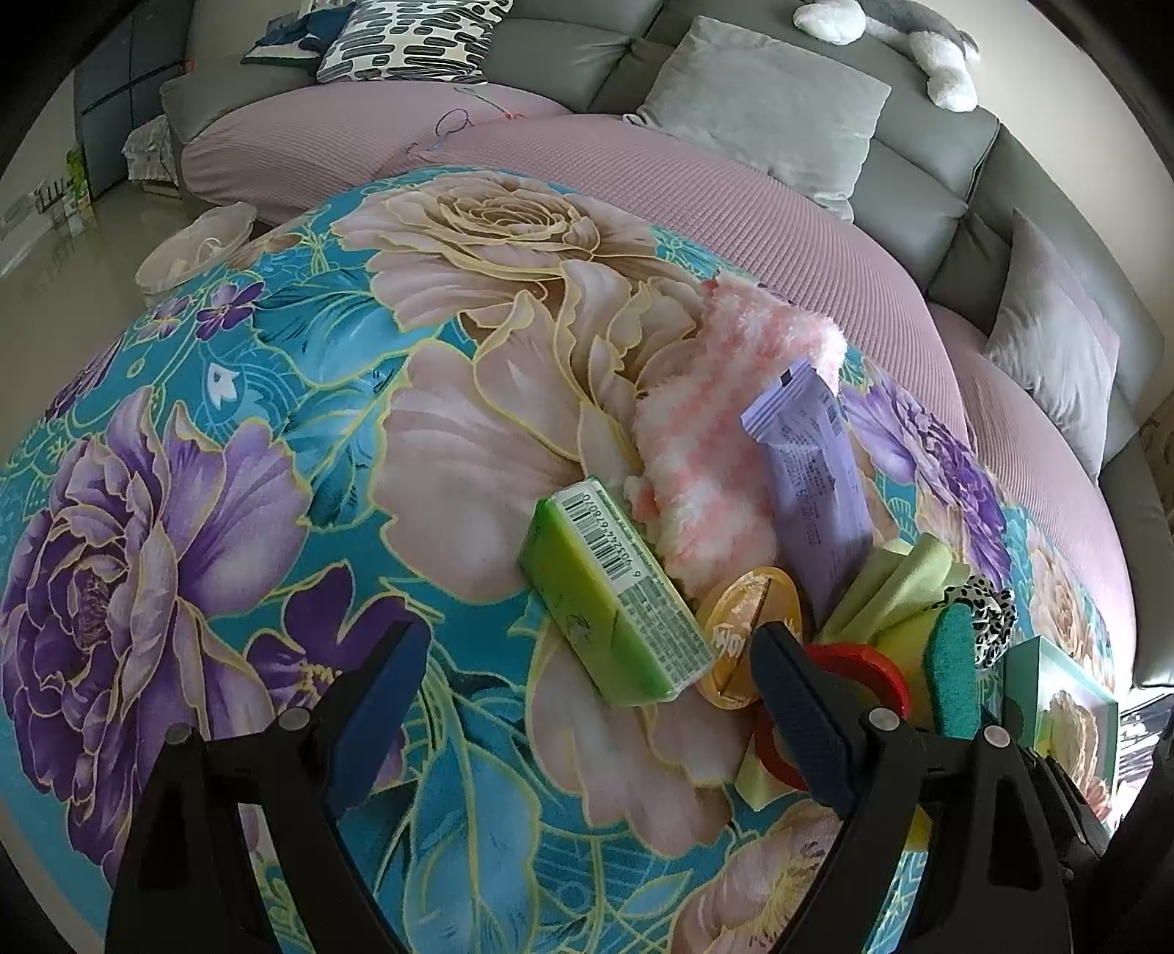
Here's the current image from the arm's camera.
- What is the maximum extent of the green soap box?
A. 3 cm B. 6 cm C. 2 cm
- B. 6 cm
- Say how far the teal floral cloth at x=219, y=456 is from the lilac sachet at x=811, y=461.
A. 23 cm B. 7 cm C. 12 cm
- A. 23 cm
- Give the depth of the teal floral cloth relative to the camera.
A. 7 cm B. 14 cm C. 30 cm
- B. 14 cm
- Which is farther out, the green soap box or the fluffy pink-and-white sock?
A. the green soap box B. the fluffy pink-and-white sock
- B. the fluffy pink-and-white sock
